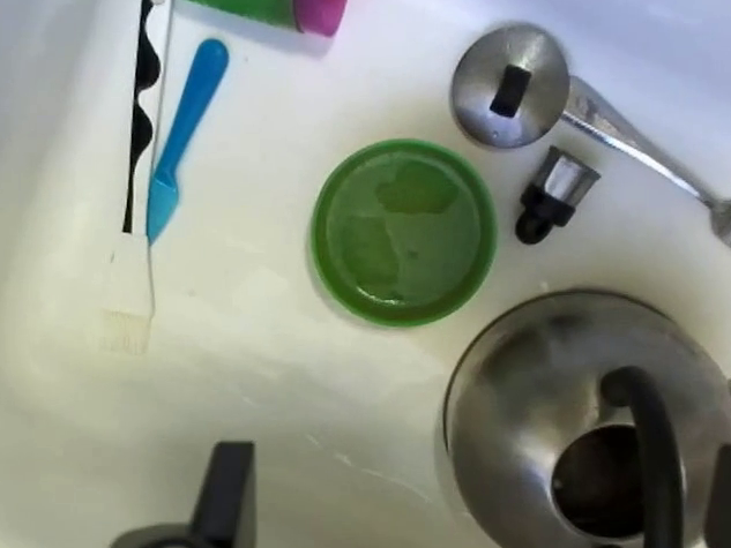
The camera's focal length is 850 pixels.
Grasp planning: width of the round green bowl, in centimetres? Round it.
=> About 13 cm
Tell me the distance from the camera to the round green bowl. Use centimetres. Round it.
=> About 59 cm
